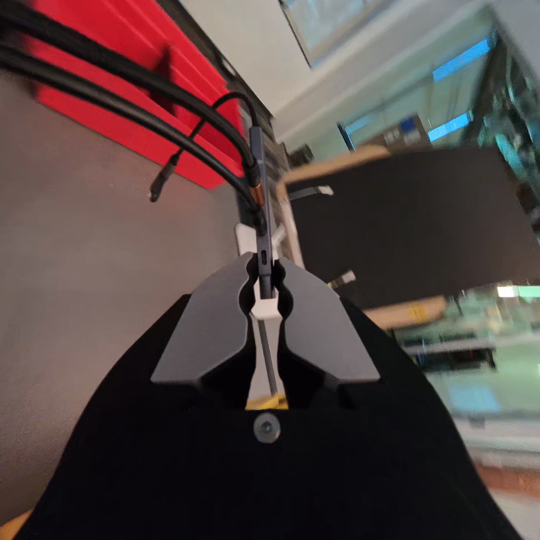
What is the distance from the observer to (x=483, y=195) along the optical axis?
0.43 meters

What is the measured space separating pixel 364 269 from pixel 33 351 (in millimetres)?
439

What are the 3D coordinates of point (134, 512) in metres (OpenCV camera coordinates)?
(-0.023, 0.042, 0.039)

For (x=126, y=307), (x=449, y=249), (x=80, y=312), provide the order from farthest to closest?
(x=449, y=249) → (x=126, y=307) → (x=80, y=312)

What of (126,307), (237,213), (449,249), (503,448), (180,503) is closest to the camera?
(180,503)

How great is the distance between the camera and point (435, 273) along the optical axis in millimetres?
384

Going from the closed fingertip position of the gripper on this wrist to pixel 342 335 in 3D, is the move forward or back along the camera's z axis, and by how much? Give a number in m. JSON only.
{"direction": "back", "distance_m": 0.068}

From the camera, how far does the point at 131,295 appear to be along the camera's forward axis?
29.5cm

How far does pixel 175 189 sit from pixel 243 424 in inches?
17.03

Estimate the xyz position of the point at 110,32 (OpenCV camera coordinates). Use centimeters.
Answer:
(-25.2, -37.6, 35.8)

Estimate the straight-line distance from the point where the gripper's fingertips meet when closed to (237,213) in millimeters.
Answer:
435

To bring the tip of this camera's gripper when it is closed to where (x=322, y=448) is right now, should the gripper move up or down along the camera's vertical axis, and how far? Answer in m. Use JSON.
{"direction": "down", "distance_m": 0.044}

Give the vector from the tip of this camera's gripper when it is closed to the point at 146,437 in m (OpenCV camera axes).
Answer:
(-0.025, 0.043, -0.097)

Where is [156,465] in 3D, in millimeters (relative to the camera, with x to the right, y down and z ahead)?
(-22, 39, 45)

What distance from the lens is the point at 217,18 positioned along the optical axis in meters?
2.17

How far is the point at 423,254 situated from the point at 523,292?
542.7cm

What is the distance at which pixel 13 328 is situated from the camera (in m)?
0.20

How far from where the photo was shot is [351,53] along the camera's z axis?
271.5cm

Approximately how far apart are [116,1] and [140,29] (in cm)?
3.8

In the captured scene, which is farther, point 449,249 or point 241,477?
point 449,249

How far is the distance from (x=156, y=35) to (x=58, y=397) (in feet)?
1.75

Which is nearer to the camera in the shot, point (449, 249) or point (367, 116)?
point (449, 249)

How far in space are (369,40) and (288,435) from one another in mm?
3911

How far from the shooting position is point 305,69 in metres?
2.79

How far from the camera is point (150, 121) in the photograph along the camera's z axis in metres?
0.07

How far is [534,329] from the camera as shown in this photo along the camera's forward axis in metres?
3.88
